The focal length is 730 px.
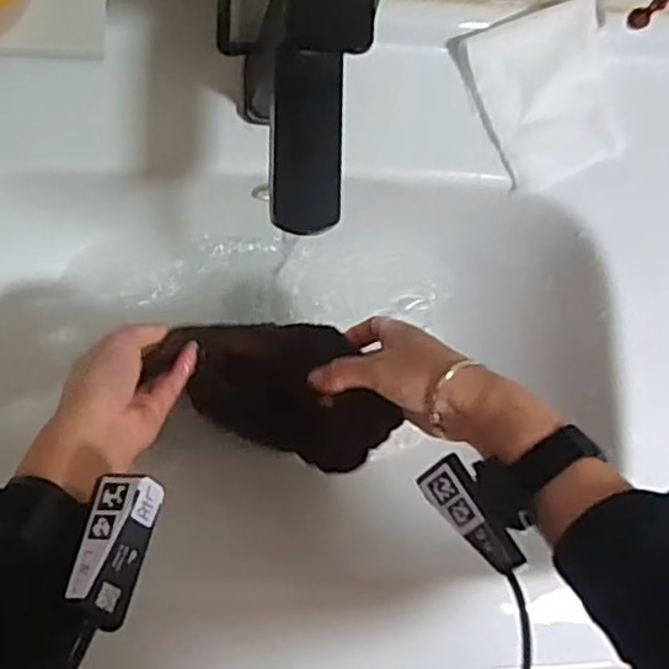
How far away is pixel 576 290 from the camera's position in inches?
23.13

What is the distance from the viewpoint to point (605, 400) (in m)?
0.58

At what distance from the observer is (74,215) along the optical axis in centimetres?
56.1

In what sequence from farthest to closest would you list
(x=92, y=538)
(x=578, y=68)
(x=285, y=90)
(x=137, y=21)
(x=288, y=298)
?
(x=288, y=298) > (x=578, y=68) > (x=137, y=21) > (x=285, y=90) > (x=92, y=538)

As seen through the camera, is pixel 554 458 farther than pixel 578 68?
No

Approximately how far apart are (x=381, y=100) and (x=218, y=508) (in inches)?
14.02

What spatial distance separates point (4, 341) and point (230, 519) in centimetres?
23.0

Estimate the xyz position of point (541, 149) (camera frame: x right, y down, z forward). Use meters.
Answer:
(0.152, -0.141, 0.572)

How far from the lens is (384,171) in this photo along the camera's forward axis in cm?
60.9

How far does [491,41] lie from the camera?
54.7 cm

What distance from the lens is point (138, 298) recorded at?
0.61 meters

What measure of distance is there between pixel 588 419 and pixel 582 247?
13.1 cm

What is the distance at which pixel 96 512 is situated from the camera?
34.8cm

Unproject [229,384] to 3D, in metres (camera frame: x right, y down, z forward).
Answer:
(-0.087, 0.039, 0.572)

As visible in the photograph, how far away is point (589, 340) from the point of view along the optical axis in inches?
22.96

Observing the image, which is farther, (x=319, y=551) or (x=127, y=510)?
(x=319, y=551)

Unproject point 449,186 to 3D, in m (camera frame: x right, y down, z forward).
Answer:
(0.086, -0.119, 0.592)

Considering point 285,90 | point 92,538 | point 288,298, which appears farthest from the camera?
point 288,298

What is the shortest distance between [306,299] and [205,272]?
94 mm

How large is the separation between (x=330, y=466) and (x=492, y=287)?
210 mm

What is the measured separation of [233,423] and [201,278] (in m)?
0.13

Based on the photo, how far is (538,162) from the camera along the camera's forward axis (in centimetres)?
57.3

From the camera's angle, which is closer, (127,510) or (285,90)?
(127,510)
